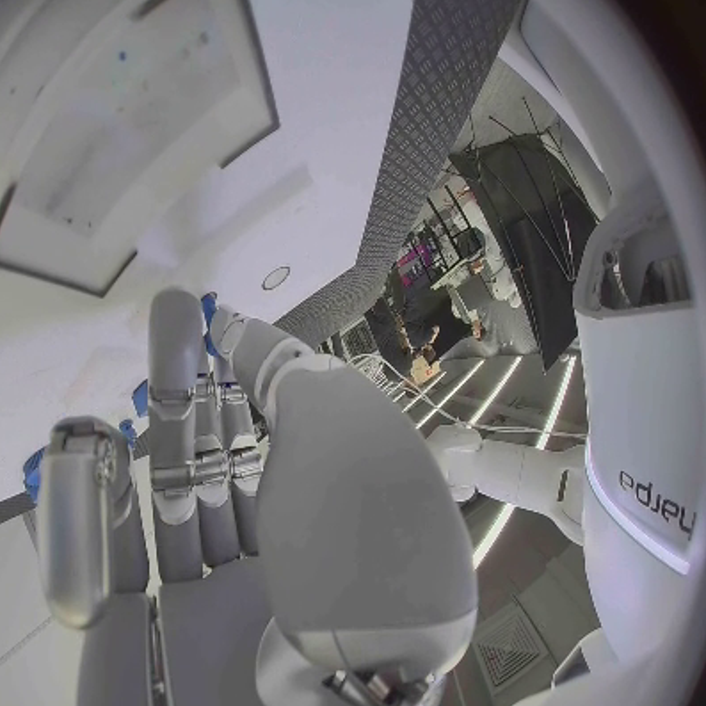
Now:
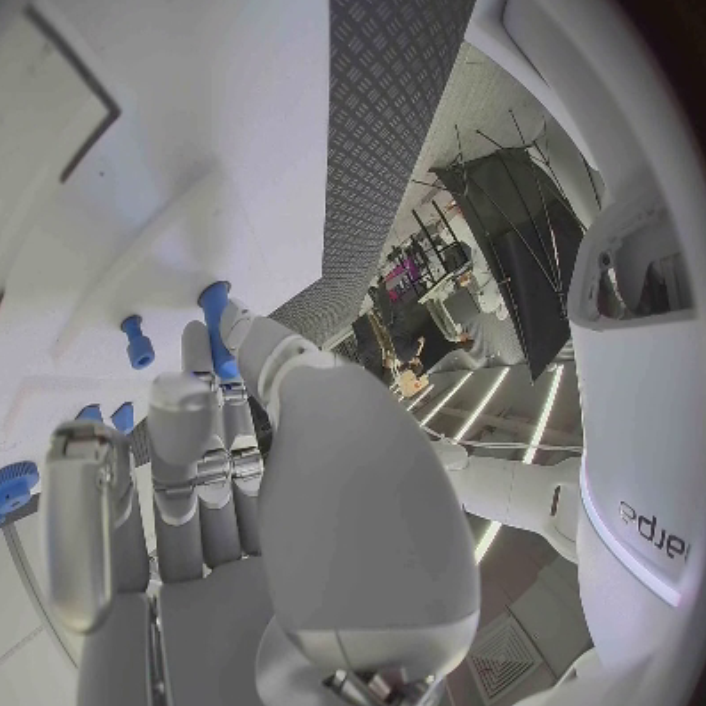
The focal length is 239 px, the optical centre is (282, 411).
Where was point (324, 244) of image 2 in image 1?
[365, 229]
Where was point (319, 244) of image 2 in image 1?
[360, 230]
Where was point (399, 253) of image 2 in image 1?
[412, 238]
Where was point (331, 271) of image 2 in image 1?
[364, 256]
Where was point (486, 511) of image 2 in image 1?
[498, 492]
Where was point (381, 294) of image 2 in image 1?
[394, 279]
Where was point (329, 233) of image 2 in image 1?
[370, 219]
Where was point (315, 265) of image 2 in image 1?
[353, 249]
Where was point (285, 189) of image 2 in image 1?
[346, 180]
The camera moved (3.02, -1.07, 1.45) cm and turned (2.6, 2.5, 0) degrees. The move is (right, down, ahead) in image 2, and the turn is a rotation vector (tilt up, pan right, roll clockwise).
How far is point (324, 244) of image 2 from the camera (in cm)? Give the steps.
Same point in image 1: (365, 229)
Lens distortion: too large to triangulate
Depth ~ 17.6 cm
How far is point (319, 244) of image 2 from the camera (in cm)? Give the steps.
Same point in image 1: (360, 230)
Lens distortion: too large to triangulate
Depth ~ 17.1 cm
